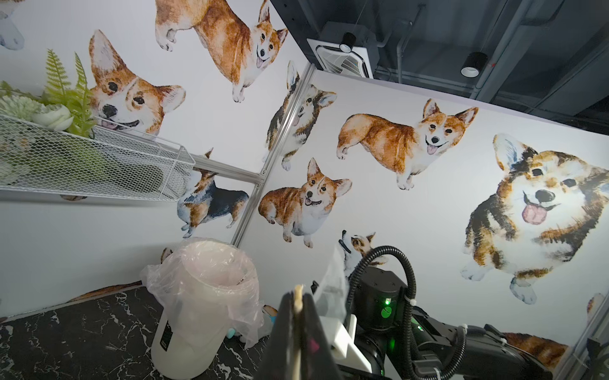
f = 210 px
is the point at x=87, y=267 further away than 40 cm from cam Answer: Yep.
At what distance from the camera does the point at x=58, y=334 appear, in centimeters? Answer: Somewhere near 46.0 cm.
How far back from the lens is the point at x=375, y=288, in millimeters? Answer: I'd say 265 mm.
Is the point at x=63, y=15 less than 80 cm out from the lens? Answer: Yep.
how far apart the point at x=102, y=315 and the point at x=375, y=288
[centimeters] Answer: Roughly 67.9 cm in a straight line.
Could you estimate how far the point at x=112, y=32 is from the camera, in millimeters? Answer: Close to 432 mm.
